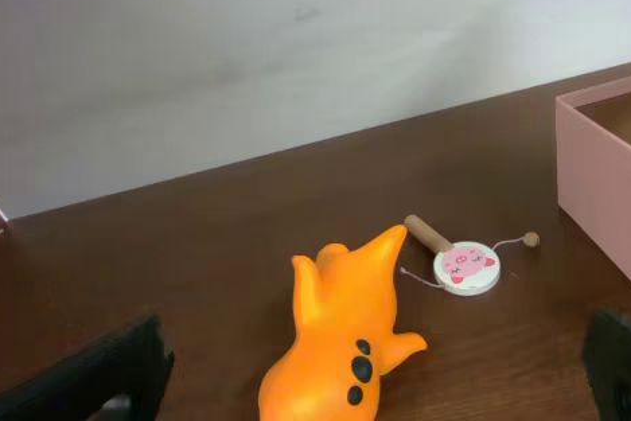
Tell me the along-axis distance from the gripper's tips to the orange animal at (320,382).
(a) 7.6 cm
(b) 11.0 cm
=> a
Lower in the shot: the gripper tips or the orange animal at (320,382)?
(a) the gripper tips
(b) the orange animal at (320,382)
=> b
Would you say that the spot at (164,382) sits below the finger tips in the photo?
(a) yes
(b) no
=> a
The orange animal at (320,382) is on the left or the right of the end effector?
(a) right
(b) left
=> b
